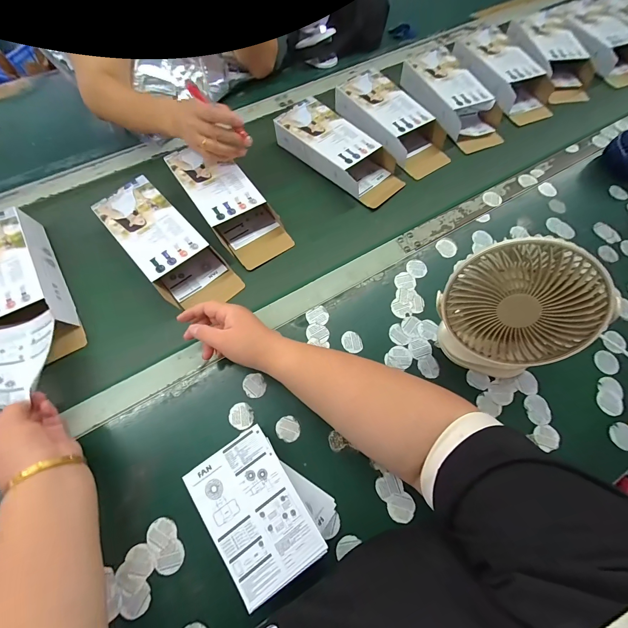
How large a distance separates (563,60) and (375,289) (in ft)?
1.94

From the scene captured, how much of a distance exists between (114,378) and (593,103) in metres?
0.99

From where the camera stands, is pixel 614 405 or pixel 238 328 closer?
pixel 238 328

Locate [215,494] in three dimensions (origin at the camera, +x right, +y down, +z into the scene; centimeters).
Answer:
(-10.7, 19.6, 32.8)

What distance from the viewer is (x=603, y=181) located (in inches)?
20.56

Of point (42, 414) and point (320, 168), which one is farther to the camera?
point (320, 168)

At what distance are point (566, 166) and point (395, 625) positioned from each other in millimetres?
695

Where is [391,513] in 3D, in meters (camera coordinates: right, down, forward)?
(0.093, 0.241, 0.365)

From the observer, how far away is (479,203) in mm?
523

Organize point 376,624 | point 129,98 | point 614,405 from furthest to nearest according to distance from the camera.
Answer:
point 129,98 → point 614,405 → point 376,624

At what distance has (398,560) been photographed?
278 mm

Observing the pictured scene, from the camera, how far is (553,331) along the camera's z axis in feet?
1.05

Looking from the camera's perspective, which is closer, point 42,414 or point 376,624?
point 376,624

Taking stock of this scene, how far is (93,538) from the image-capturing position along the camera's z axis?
0.30 metres

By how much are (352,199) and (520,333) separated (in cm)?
34.8

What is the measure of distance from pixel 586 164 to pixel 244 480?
75.4 centimetres

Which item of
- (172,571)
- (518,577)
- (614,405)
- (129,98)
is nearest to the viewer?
(518,577)

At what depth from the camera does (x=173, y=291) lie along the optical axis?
47.2 centimetres

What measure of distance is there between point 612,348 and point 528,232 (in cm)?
20.9

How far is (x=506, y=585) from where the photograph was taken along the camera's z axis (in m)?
0.19

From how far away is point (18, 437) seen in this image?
0.32 m

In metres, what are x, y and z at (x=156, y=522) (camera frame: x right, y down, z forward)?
(-0.186, 0.246, 0.356)

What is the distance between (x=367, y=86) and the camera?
569 millimetres
